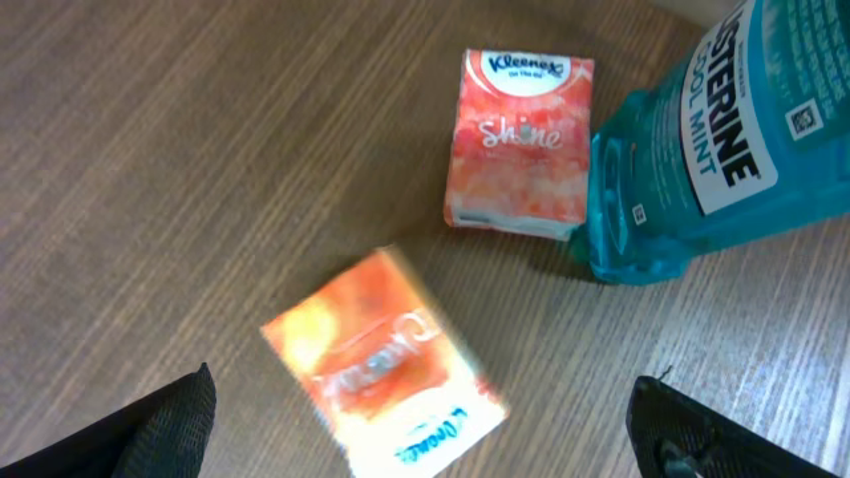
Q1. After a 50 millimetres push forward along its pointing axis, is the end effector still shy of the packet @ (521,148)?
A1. yes

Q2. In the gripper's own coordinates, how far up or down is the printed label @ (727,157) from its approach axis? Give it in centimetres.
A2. 4.5 centimetres up

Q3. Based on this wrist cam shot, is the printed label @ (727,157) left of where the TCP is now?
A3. no

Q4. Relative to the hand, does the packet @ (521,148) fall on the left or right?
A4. right

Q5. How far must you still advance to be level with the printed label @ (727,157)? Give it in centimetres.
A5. 3.3 centimetres

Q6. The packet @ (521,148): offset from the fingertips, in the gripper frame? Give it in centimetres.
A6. 3.8 centimetres right, 3.4 centimetres up and 9.4 centimetres forward

